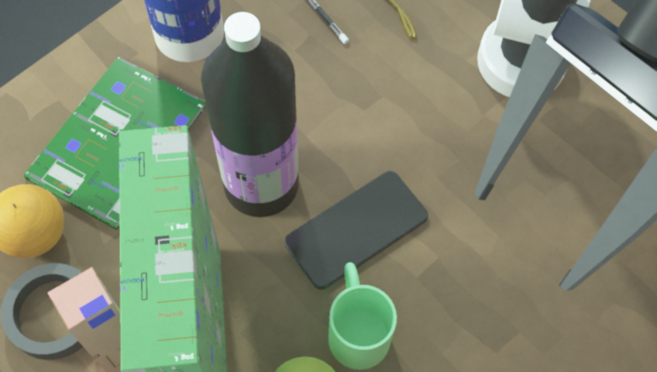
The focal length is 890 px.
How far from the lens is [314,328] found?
0.97m

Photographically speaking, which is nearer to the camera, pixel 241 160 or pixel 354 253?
pixel 241 160

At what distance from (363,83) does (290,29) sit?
0.12m

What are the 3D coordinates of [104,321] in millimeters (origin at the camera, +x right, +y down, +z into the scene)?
(-201, 121, 798)

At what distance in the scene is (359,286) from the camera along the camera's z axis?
2.966 feet

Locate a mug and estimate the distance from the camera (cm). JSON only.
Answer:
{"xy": [360, 323], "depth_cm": 96.8}

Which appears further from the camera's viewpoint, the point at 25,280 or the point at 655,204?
the point at 25,280

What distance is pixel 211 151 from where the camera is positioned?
1060 millimetres

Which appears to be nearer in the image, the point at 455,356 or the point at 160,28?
the point at 455,356

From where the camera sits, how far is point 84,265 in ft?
3.27

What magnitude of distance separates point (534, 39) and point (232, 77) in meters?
0.29

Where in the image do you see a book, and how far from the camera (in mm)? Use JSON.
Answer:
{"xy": [94, 137], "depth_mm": 1052}

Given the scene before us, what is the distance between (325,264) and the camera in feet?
3.25

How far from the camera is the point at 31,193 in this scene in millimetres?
957

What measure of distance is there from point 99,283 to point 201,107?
0.35 m

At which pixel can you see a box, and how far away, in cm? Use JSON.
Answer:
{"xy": [91, 317], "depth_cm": 77.5}

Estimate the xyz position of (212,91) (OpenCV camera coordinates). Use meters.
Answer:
(-0.106, -0.086, 0.813)

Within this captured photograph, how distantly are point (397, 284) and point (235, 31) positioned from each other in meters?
0.37

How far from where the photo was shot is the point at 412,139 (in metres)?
1.07

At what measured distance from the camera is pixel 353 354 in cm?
89.9
